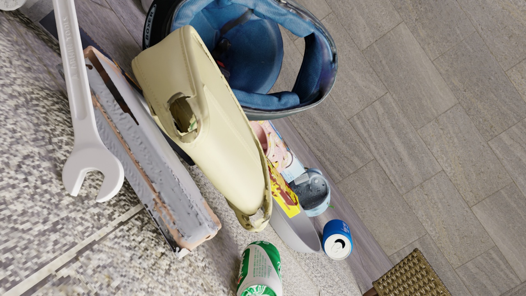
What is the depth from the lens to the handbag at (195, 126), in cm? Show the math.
Opposite edges: (155, 44), (266, 224)
Real span parallel to the image plane ≈ 26.5 cm
Span in pixels = √((266 - 155)² + (224 - 44)²) = 211 px
Focal length ≈ 380 px
Depth = focal length × real span / span in pixels = 380 × 26.5 / 211 = 47.7 cm
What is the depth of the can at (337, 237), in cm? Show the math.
Opposite edges: (337, 219), (337, 260)
Real span parallel to the image plane ≈ 11.3 cm
Span in pixels = 260 - 219 = 41 px
Depth = focal length × real span / span in pixels = 380 × 11.3 / 41 = 104.7 cm
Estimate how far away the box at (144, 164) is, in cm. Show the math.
Opposite edges: (84, 50), (204, 241)
Real span parallel to the image plane ≈ 22.1 cm
Span in pixels = √((204 - 84)² + (241 - 50)²) = 226 px
Depth = focal length × real span / span in pixels = 380 × 22.1 / 226 = 37.2 cm
